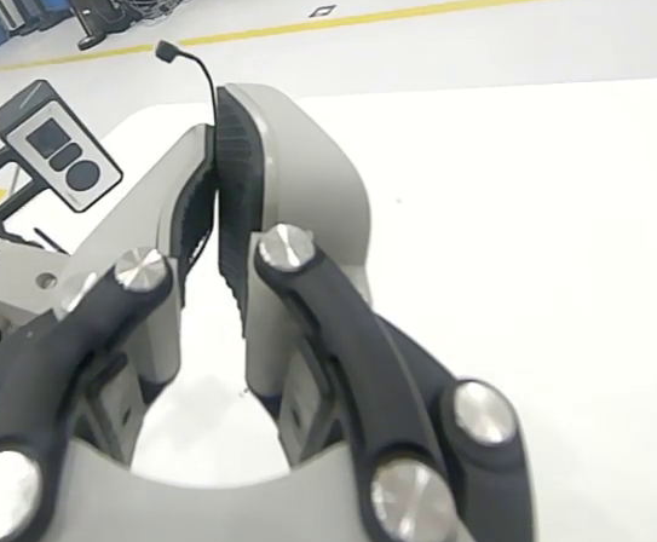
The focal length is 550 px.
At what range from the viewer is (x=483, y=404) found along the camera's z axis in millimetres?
83

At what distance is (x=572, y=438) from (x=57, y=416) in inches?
12.51

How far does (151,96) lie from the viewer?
8.272 ft

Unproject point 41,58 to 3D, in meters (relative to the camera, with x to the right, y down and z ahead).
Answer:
(-2.212, -1.597, 3.598)

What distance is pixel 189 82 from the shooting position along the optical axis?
2524mm

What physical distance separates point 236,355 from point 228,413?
0.045 metres

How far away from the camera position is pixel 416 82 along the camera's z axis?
1926 millimetres

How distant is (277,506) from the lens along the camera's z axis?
70 millimetres

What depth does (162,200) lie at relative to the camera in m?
0.099

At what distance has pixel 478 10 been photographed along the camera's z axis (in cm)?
216.3

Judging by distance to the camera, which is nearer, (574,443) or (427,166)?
(574,443)

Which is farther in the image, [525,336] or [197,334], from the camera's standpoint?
[197,334]

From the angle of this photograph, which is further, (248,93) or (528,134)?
(528,134)

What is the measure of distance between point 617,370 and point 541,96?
0.285 meters

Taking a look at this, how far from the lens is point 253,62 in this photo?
246.3 centimetres

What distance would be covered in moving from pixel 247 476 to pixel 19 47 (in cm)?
491.2

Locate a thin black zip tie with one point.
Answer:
[209, 88]

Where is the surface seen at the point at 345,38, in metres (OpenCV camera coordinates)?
(0.084, -1.059, 2.357)
